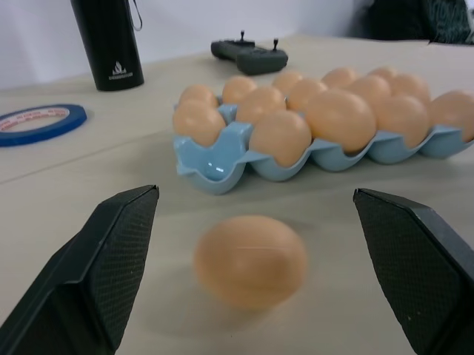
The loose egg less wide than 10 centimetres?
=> Yep
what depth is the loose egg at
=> Around 11.9 centimetres
